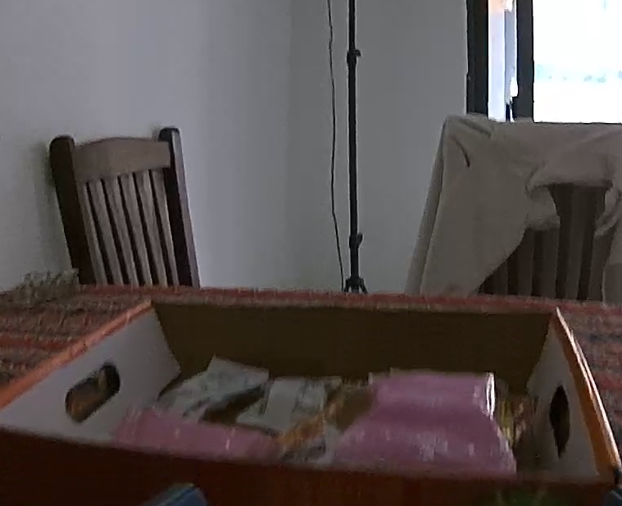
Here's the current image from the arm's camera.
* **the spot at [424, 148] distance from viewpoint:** 1.95 meters
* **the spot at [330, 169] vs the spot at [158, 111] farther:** the spot at [330, 169]
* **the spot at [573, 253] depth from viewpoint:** 1.14 meters
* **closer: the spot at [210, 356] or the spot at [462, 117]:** the spot at [210, 356]
